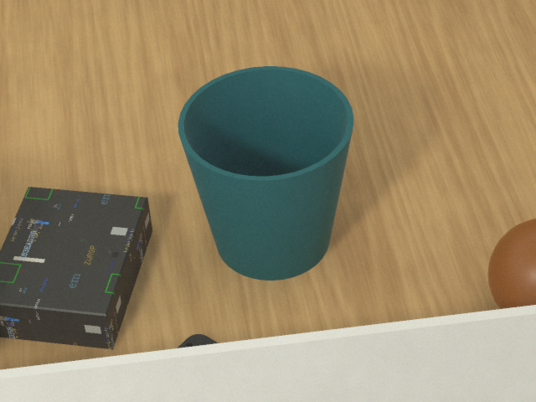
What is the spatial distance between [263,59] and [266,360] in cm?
30.5

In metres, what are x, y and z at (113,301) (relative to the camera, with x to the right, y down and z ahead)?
(-0.077, 0.050, 0.683)

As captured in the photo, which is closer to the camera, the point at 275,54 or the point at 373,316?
the point at 373,316

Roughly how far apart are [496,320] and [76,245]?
22.9 cm

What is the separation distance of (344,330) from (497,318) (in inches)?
2.62

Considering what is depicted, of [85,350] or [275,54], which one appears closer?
[85,350]

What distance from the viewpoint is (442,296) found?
707 mm

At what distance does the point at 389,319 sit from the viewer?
2.288ft

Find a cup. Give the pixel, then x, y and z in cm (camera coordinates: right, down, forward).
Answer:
(264, 142), at (-0.2, -3.1, 74.0)

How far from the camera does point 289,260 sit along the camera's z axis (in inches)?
27.88

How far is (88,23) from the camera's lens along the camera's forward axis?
89.3 centimetres

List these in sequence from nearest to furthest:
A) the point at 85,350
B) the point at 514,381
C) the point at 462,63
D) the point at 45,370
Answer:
the point at 45,370 → the point at 514,381 → the point at 85,350 → the point at 462,63

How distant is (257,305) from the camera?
709mm

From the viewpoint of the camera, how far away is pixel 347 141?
67.1cm

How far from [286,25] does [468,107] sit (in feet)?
0.46

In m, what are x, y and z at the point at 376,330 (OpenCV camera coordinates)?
(0.047, 0.056, 0.594)

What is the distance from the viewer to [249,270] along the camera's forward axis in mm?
717

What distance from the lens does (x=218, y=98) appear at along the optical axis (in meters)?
0.71
